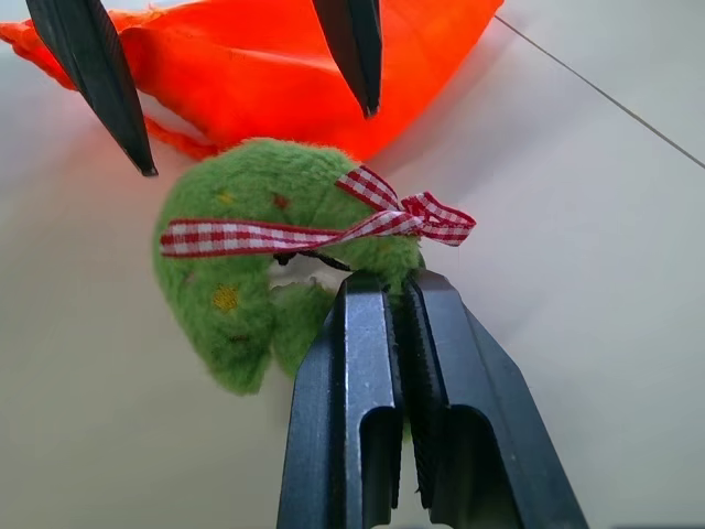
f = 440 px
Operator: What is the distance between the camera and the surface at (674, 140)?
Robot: Around 19.6 centimeters.
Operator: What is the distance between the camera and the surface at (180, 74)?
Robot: Around 15.1 centimeters.
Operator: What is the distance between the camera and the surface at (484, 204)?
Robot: Around 16.8 centimeters.
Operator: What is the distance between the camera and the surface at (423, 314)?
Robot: Around 7.6 centimeters.
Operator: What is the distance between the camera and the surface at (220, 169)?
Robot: Around 9.5 centimeters.
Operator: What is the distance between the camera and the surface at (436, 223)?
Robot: Around 10.0 centimeters.
